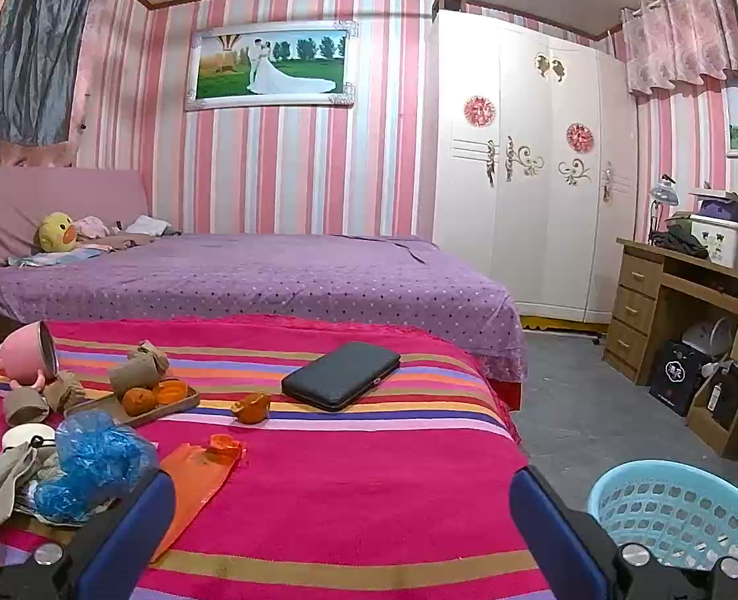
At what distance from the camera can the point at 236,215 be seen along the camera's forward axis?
9.911ft

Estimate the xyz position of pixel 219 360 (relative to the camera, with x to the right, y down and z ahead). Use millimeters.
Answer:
(-193, 75, 495)

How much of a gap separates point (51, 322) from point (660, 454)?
1.858 m

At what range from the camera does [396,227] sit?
122.37 inches

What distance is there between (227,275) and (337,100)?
217.4 centimetres

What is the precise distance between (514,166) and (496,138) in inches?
8.21

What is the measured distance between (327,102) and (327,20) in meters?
0.759

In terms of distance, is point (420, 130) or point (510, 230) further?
point (420, 130)

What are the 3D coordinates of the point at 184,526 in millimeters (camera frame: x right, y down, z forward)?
(-123, 150, 221)

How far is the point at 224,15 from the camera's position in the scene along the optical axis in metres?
2.604

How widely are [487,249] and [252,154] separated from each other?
1.871m

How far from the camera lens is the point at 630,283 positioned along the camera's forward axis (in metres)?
1.952

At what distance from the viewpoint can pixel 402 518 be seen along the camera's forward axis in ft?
0.845

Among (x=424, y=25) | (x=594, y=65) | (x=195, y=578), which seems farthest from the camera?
(x=424, y=25)

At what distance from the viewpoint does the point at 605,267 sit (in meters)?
2.579

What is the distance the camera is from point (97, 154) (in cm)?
230.2

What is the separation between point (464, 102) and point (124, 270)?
2158mm

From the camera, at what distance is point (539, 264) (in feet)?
8.428

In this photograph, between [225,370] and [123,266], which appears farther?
[123,266]

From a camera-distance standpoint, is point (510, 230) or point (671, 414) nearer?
point (671, 414)

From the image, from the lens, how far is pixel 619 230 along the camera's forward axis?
8.296ft

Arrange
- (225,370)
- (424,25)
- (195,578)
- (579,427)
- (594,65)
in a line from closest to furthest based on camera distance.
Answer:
(195,578), (225,370), (579,427), (594,65), (424,25)

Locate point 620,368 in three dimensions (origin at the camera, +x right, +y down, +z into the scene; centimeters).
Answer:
(145.2, 34.1, 198.4)
